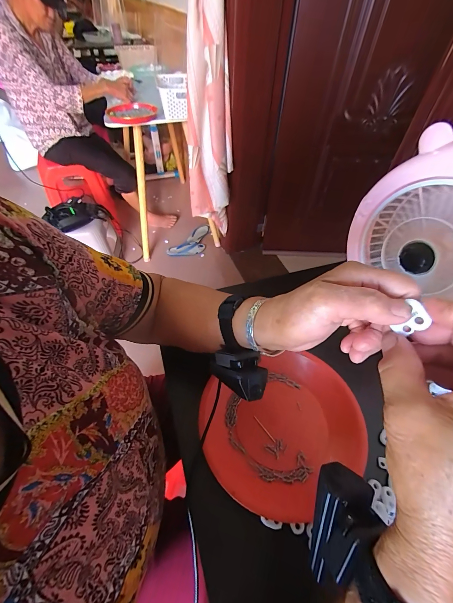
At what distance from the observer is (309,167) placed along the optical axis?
1473 millimetres

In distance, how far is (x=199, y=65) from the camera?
0.995m

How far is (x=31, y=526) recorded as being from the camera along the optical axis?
159 millimetres

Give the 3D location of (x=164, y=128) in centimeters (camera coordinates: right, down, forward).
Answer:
(-51.4, -143.0, 219.3)

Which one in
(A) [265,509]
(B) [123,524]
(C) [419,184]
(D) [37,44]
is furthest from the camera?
(D) [37,44]

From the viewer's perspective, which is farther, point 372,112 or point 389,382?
point 372,112

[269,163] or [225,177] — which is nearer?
[225,177]

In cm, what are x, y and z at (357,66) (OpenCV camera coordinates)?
(55.5, -99.5, 112.1)

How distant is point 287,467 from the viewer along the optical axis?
310 mm

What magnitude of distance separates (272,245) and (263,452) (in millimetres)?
1468

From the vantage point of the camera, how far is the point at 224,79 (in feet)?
3.318

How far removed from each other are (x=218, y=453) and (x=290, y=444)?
0.089 metres

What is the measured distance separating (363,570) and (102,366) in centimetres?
23.9

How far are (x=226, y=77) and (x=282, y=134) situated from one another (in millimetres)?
536

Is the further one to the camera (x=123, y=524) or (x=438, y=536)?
(x=123, y=524)

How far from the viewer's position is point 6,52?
1.057 meters

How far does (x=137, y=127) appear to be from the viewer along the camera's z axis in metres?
1.197

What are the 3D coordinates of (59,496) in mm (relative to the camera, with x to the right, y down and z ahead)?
(-110, 128, 174)

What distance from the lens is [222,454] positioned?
1.003 ft

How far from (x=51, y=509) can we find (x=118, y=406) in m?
0.092

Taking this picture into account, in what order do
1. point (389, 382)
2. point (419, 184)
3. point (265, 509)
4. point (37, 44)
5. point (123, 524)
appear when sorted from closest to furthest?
point (389, 382), point (123, 524), point (265, 509), point (419, 184), point (37, 44)

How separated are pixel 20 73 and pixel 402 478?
1.703m

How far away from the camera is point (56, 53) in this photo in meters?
1.245
